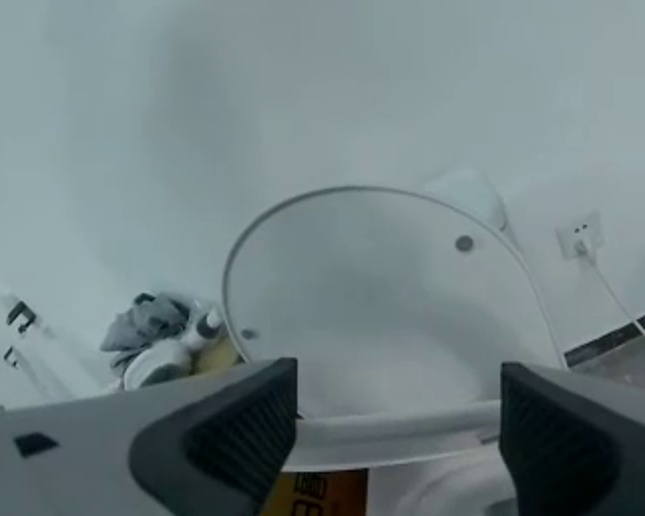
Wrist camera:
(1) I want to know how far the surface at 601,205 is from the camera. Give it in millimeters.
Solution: 374 millimeters.
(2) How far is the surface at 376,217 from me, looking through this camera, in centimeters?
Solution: 24.2 centimeters.
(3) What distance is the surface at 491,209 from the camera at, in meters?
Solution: 0.231 meters.
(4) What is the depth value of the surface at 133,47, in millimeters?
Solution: 407 millimeters.
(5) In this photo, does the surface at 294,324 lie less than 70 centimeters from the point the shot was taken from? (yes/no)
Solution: Yes.
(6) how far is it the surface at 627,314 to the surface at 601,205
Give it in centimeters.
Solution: 35.4 centimeters.
